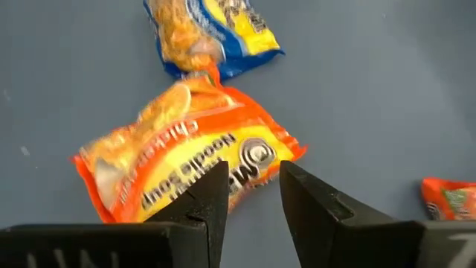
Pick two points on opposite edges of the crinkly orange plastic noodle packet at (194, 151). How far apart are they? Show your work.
Real size ~ 12.8 cm
Edges: (100, 217), (259, 106)
Apparent size = sqrt((259 - 100)**2 + (217 - 106)**2) = 194 px
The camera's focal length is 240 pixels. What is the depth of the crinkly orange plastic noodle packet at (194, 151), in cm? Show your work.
Depth = focal length * real size / apparent size = 240 * 12.8 / 194 = 15.8 cm
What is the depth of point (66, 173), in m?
0.20
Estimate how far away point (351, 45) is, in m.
0.24
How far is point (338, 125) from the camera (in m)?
0.20
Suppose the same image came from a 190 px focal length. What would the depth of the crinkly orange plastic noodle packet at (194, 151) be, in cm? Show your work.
Depth = focal length * real size / apparent size = 190 * 12.8 / 194 = 12.5 cm
